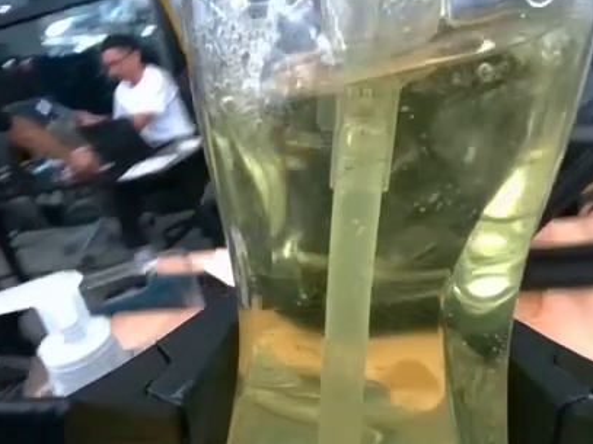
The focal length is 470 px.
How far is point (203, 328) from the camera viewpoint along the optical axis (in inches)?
3.18

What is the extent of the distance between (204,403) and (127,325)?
2.041 ft

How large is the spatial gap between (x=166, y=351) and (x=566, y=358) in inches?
2.42

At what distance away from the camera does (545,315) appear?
485 millimetres

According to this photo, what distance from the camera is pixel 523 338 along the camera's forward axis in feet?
0.26

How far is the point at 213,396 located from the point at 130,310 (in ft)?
2.12

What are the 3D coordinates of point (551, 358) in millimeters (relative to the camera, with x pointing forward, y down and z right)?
(72, 21, 39)

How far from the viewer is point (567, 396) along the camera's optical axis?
0.06 metres

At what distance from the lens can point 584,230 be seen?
0.59 meters

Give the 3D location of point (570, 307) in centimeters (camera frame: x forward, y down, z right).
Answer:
(48.7, 9.0, 28.7)

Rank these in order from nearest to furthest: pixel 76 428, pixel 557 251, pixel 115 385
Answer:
pixel 76 428, pixel 115 385, pixel 557 251

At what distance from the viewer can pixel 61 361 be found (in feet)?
0.59

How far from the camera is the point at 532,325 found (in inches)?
18.71

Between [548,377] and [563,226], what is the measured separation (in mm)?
626

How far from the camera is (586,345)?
43.4 centimetres

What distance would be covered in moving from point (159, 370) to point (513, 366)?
0.179ft

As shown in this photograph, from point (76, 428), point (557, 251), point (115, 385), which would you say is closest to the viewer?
point (76, 428)

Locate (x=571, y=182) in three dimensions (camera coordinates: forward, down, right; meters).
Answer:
(0.481, -0.041, 0.284)

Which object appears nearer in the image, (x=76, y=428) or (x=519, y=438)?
(x=76, y=428)

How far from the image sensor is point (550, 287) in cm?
51.9

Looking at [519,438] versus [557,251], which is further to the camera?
[557,251]
